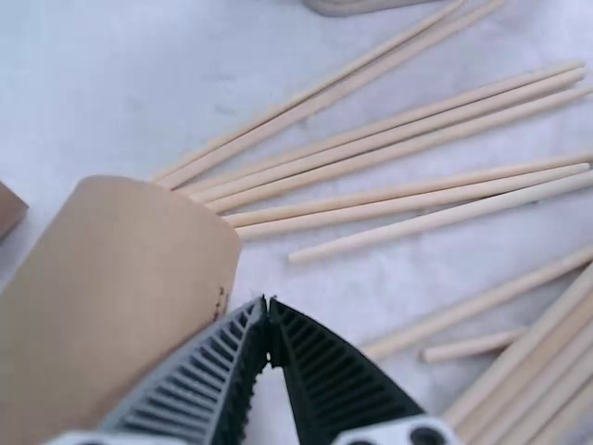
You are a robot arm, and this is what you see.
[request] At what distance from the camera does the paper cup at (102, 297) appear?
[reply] 4.7in.
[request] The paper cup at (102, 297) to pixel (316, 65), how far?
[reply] 5.6in.
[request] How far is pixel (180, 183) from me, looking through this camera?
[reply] 7.2in.
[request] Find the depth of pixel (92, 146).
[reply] 7.7in.
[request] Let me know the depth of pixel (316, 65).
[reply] 7.9in.
